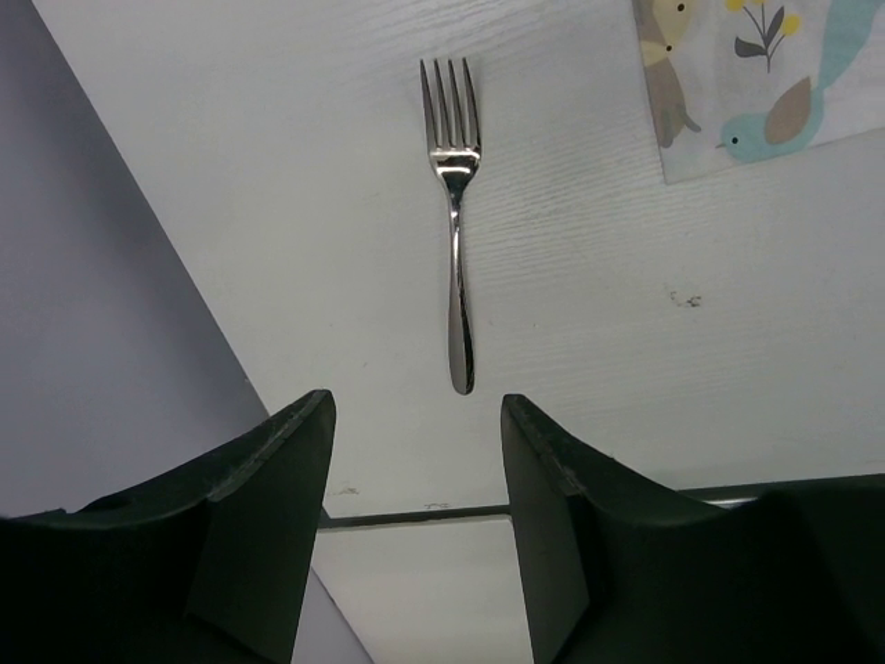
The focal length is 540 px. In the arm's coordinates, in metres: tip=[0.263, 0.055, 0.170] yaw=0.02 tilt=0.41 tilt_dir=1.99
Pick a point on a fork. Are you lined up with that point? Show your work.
Fork: at (457, 235)
Going straight down, the gripper lands at: (477, 230)
Error right in the picture ≈ -0.010 m
Error up in the picture ≈ -0.003 m
Picture right, in the arm's axes = (cos(yaw), sin(yaw)) = (cos(0.02), sin(0.02)) = (1.000, 0.020)
Picture up, in the arm's axes = (-sin(yaw), cos(yaw)) = (-0.020, 1.000)
Move = error right * picture right + error up * picture up = -0.010 * (1.000, 0.020) + (-0.003) * (-0.020, 1.000) = (-0.010, -0.003) m
Target = tip + move = (0.263, 0.055) + (-0.010, -0.003) = (0.253, 0.052) m
Length of the move = sqrt((-0.010)^2 + (-0.003)^2) = 0.010 m
Lined up (within 0.02 m)? 0.010 < 0.02, so yes
